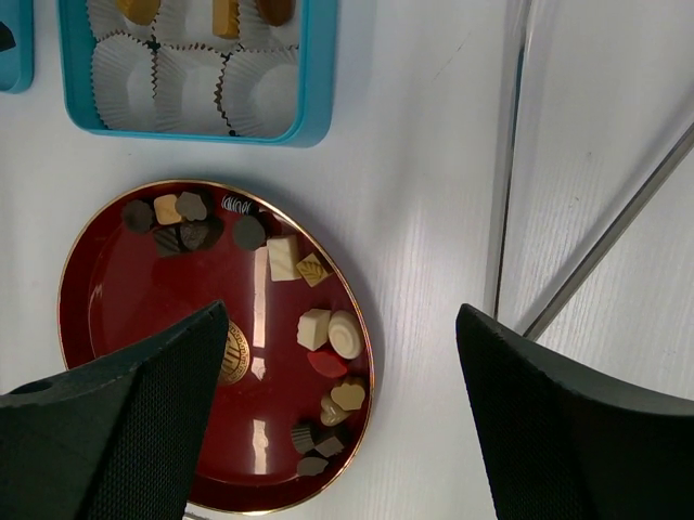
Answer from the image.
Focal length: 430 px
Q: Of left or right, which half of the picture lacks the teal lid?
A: right
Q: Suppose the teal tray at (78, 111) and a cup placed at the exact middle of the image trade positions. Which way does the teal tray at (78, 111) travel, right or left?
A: right
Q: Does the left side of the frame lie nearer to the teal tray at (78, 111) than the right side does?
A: yes
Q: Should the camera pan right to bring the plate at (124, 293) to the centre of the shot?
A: no
